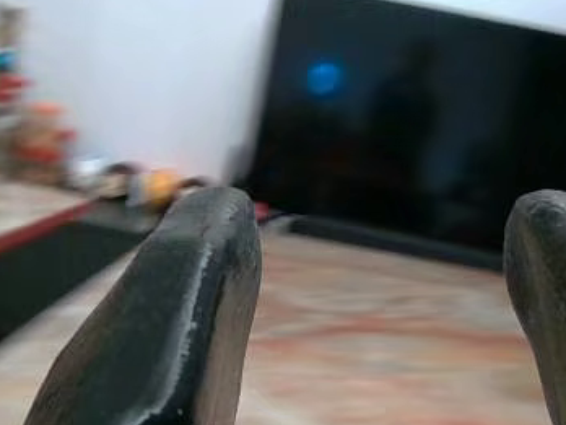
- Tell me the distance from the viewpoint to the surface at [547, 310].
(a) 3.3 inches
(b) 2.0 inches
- (a)
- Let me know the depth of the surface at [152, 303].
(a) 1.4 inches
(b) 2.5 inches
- (b)
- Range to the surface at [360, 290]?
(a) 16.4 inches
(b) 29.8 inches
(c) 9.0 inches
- (b)
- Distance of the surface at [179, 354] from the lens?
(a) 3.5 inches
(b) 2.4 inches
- (b)
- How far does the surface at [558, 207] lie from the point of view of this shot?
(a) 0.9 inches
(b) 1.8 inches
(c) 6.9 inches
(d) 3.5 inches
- (d)
